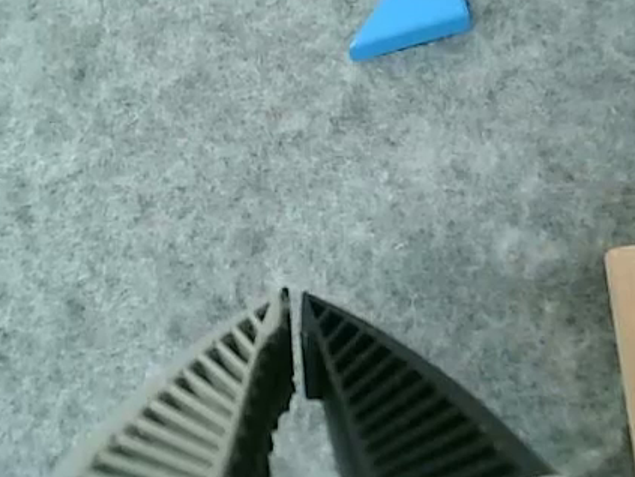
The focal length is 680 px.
The spot at pixel (96, 200) from the light blue triangle at (410, 0), distance?
A: 10.3cm
B: 5.1cm

A

Compute the norm of the vector from the spot at pixel (586, 269) to the spot at pixel (57, 21).
A: 16.8cm
B: 33.7cm
C: 67.5cm

A

The spot at pixel (57, 21) further away than the light blue triangle at (410, 0)?
A: No
B: Yes

B

What's the distance between the spot at pixel (90, 395) and the spot at pixel (382, 95)?
A: 11.0cm
B: 43.4cm
C: 86.5cm
D: 21.8cm

A

please estimate depth for the spot at pixel (101, 290)
A: 18.8cm
B: 29.7cm

A

Please report the distance between the lens and the spot at pixel (90, 395).
A: 132.9cm
B: 68.5cm
C: 18.2cm
D: 35.3cm

C

what is distance of the spot at pixel (586, 269) to the camera
A: 15.7cm
B: 8.6cm

A

